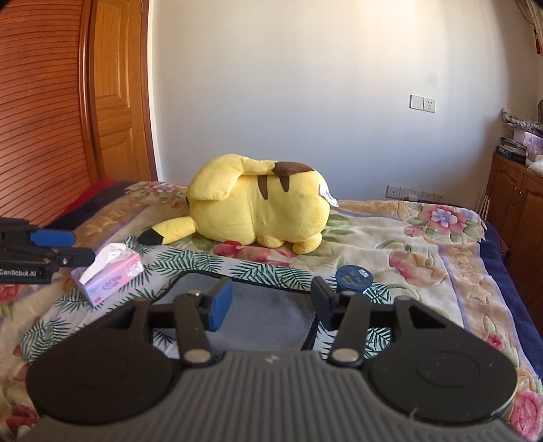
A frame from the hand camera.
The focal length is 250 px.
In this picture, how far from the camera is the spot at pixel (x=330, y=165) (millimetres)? 1559 millimetres from the camera.
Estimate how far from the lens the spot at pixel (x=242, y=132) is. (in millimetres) I'd say 1620 millimetres.
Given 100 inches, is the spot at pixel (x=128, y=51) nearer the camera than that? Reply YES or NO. YES
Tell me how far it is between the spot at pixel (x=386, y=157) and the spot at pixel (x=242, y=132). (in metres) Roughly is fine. Roughly 0.95 metres in a straight line.
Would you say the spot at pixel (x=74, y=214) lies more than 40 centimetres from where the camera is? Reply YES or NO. YES
